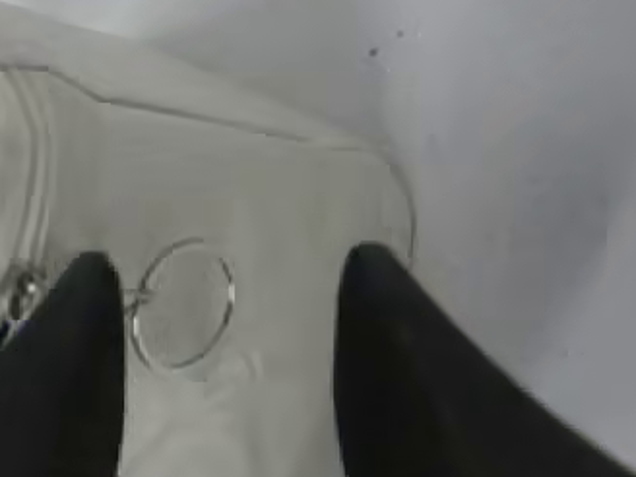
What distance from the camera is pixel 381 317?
10.0cm

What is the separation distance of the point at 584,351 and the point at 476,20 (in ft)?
0.298

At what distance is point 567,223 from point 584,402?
42mm

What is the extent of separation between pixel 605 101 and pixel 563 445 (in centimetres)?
17.2

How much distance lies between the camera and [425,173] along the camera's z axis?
26.8 cm

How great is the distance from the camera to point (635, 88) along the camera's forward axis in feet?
0.766

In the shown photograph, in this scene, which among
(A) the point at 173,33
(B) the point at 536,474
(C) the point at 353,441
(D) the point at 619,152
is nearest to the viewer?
(B) the point at 536,474

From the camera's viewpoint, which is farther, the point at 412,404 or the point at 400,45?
the point at 400,45

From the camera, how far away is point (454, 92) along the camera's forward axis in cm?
26.3

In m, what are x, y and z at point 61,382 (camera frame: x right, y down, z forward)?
(-0.024, 0.013, 0.088)

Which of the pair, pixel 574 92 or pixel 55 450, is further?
pixel 574 92

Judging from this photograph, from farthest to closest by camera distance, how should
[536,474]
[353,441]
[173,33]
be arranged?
[173,33], [353,441], [536,474]

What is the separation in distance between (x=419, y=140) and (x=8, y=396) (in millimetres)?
197

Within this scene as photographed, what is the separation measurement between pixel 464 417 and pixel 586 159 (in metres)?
0.169

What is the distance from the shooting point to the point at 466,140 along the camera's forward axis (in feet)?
0.855

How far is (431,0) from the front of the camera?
0.269 m

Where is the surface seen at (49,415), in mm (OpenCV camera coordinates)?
(-23, 15, 84)

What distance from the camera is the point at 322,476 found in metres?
0.281

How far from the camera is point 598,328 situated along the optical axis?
0.237 meters

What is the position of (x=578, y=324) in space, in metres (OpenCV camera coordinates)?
(0.062, 0.020, 0.239)

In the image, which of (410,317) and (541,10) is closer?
(410,317)

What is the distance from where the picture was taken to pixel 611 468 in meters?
0.078
